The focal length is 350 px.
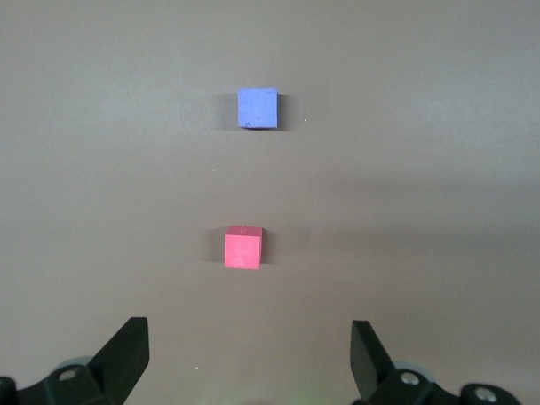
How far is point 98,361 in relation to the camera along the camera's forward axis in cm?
11.4

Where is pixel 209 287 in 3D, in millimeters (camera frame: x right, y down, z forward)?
(-117, 163, 658)

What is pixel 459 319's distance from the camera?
0.656 metres

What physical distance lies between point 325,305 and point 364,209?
0.201 metres

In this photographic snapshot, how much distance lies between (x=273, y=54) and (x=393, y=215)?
352 millimetres

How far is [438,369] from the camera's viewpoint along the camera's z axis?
0.675m

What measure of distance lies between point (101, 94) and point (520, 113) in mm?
725

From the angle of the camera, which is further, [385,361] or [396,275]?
[396,275]

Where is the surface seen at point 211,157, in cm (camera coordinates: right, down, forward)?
(-10.3, -8.0, 61.5)

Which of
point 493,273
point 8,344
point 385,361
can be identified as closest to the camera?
point 385,361

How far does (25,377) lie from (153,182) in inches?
19.86

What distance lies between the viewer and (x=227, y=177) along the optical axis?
620 mm

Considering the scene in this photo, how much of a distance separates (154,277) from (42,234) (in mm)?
227

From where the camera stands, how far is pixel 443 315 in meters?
0.655

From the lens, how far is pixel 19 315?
67.9 cm

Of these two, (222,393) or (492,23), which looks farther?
(222,393)

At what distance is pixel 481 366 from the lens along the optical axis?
0.672 m

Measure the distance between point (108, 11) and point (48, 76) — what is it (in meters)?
0.155

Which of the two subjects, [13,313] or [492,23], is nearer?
[492,23]

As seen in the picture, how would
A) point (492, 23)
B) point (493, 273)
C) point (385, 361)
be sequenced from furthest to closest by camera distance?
point (493, 273) > point (492, 23) > point (385, 361)

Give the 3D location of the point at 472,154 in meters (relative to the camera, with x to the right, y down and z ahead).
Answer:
(0.357, -0.085, 0.601)

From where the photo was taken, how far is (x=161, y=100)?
59.9 cm

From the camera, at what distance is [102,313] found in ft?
2.212
